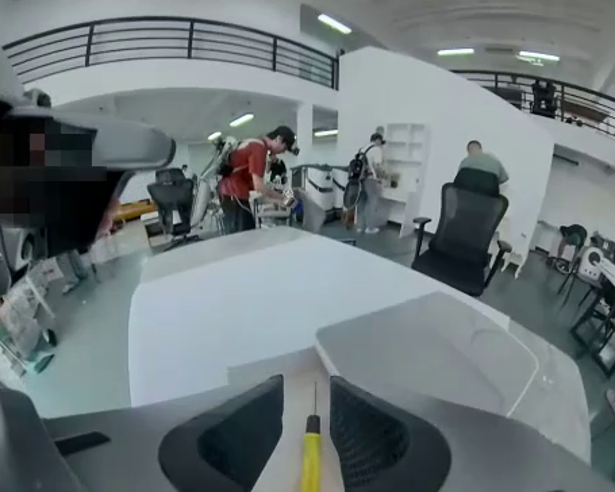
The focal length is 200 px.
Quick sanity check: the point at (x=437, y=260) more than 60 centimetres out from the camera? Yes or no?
yes

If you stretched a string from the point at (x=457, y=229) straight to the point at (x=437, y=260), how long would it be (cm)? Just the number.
33.1

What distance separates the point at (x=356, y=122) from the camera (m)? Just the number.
3.870

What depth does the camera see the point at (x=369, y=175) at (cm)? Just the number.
310.1

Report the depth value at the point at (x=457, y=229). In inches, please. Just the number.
56.7

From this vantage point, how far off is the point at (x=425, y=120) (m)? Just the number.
2.880

